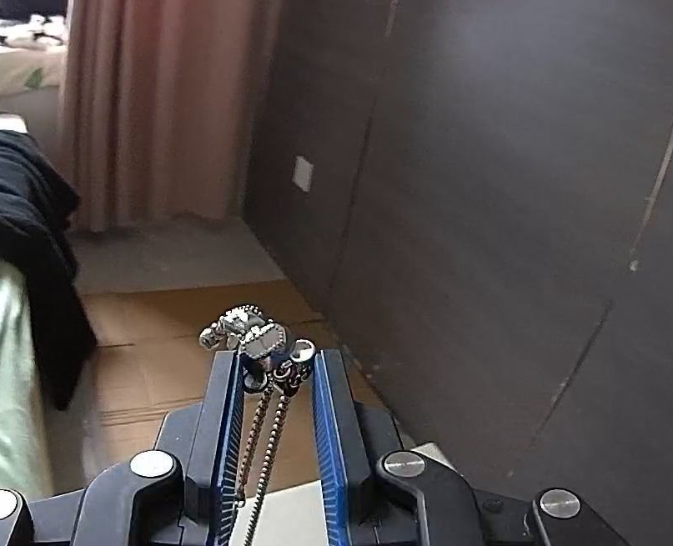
Which is farther from the spot the photo was taken from, the dark panelled wall at 605,154 or the surface at 323,45?
the surface at 323,45
What's the range from the camera to the surface at 271,186?
173.6 centimeters
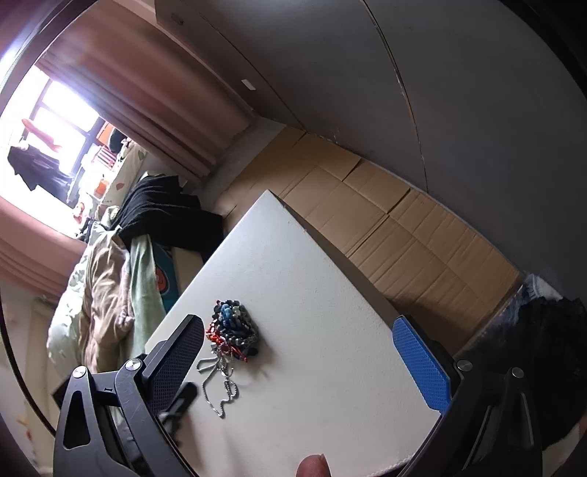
Which is farther from the spot the photo was taken from, the surface at 290,123 or the surface at 175,207?
the surface at 290,123
What's the range from the camera to the cardboard-covered floor at 404,228?
62.9 centimeters
